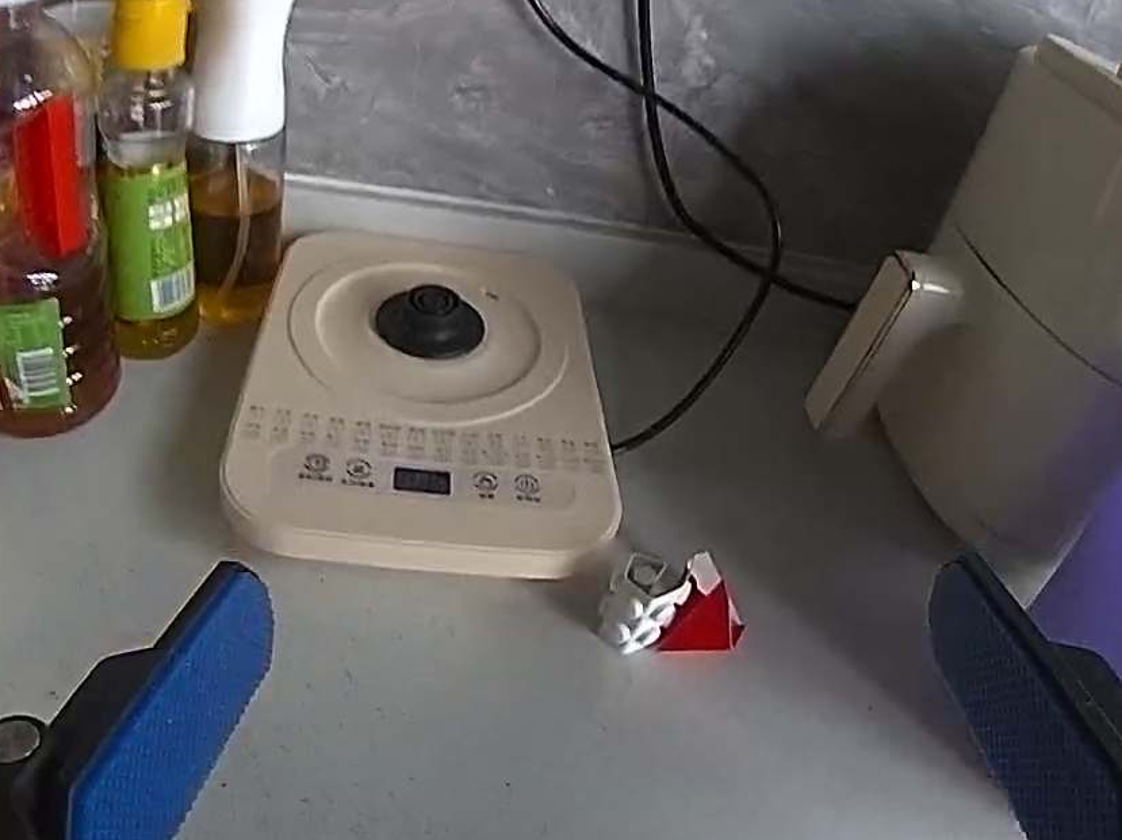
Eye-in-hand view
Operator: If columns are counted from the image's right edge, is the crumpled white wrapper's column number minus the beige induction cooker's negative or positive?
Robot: negative
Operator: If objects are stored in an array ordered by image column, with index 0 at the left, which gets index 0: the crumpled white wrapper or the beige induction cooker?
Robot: the beige induction cooker
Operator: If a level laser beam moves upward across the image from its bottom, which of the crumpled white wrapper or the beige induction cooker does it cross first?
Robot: the crumpled white wrapper
